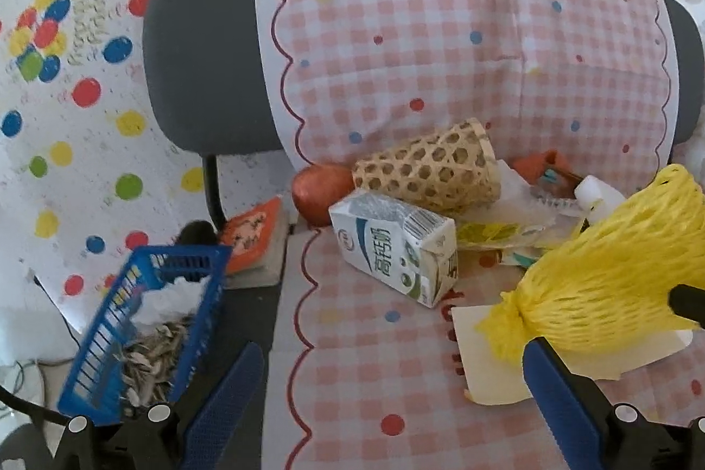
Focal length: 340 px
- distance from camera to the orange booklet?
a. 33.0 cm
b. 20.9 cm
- a
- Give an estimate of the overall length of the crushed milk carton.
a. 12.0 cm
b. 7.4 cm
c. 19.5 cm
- a
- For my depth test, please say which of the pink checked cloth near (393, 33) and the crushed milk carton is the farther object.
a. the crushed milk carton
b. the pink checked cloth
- b
